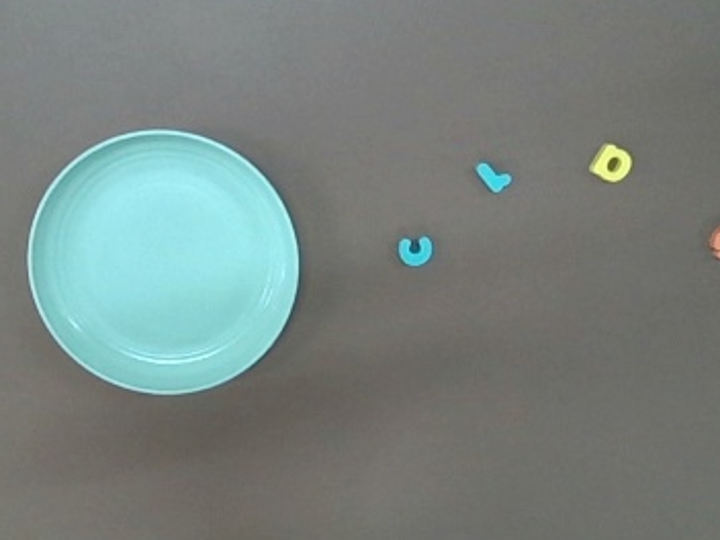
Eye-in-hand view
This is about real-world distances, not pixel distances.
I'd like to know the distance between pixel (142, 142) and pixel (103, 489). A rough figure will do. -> About 0.29 meters
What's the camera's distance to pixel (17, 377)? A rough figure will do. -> About 0.60 meters
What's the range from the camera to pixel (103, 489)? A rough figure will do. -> About 0.63 meters
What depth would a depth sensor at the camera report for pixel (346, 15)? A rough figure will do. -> About 0.57 meters
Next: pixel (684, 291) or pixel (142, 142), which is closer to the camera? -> Pixel (142, 142)
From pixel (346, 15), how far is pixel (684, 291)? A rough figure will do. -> About 0.34 meters
